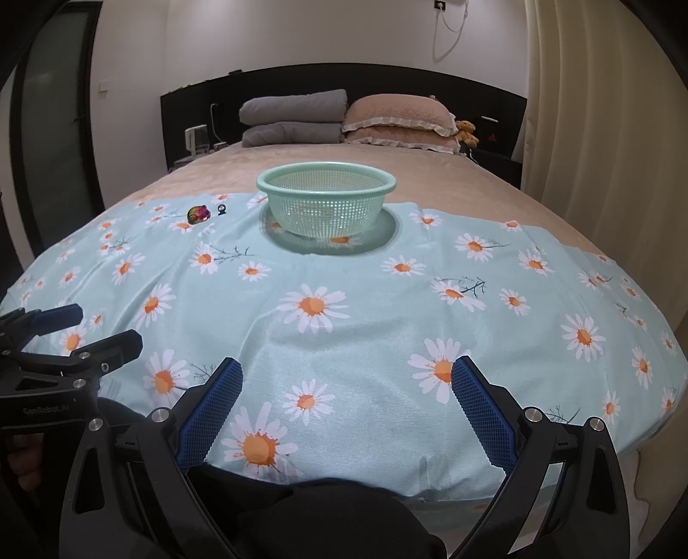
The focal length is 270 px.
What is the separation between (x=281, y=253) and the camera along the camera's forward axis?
1.095 feet

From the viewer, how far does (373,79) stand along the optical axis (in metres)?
1.393

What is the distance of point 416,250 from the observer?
34.8 cm

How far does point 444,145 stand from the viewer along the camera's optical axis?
1.270 m

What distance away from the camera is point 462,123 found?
1.455 m

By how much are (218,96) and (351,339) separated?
222.7 cm

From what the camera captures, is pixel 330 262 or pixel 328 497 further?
pixel 330 262

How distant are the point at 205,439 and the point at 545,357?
0.271 meters

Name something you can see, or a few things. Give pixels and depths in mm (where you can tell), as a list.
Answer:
- small teddy bear (467, 131): 1473 mm
- mint-green mesh basket (327, 200)
- daisy-print cloth (366, 301): 254 mm

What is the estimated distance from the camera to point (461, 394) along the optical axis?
92 millimetres

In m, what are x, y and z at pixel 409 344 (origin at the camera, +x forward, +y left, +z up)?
(0.216, -0.057, -0.049)

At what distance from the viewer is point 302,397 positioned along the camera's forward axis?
0.183m

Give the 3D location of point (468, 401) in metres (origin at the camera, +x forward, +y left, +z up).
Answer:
(0.085, -0.047, -0.043)

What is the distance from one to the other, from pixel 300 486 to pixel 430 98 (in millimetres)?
1842

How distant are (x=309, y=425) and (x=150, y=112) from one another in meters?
2.591

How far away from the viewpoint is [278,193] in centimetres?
30.3

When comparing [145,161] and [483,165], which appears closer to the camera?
[483,165]

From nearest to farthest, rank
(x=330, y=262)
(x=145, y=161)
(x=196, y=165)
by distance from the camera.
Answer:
(x=330, y=262) < (x=196, y=165) < (x=145, y=161)
